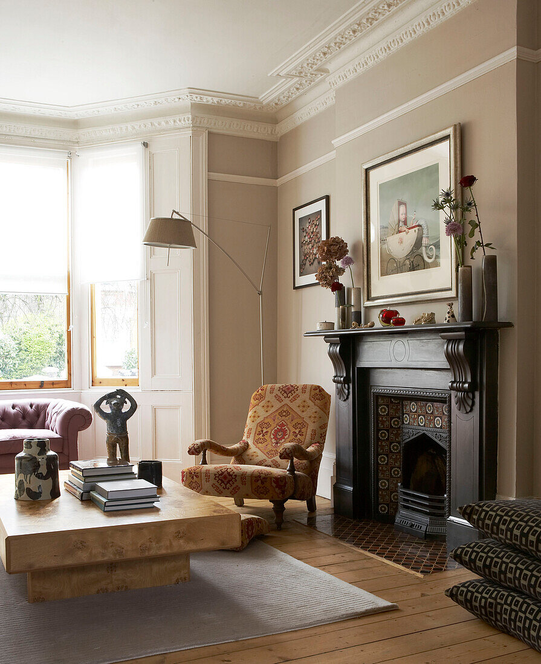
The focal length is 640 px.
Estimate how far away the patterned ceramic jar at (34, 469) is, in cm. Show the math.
Opposite edges: (36, 438), (36, 500)
Actual size ≈ 28.9 cm
Apparent size = 500 - 438 = 62 px
Depth = focal length * actual size / apparent size = 640 * 28.9 / 62 = 298.3 cm
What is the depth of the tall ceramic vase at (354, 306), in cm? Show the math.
Opposite edges: (351, 287), (351, 325)
Actual size ≈ 27.0 cm
Apparent size = 325 - 287 = 38 px
Depth = focal length * actual size / apparent size = 640 * 27.0 / 38 = 454.7 cm
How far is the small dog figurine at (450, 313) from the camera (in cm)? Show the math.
Opposite edges: (450, 302), (450, 322)
Actual size ≈ 11.3 cm
Apparent size = 322 - 302 = 20 px
Depth = focal length * actual size / apparent size = 640 * 11.3 / 20 = 361.6 cm
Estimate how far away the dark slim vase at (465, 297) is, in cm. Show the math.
Opposite edges: (465, 265), (465, 322)
Actual size ≈ 29.9 cm
Apparent size = 322 - 265 = 57 px
Depth = focal length * actual size / apparent size = 640 * 29.9 / 57 = 335.7 cm
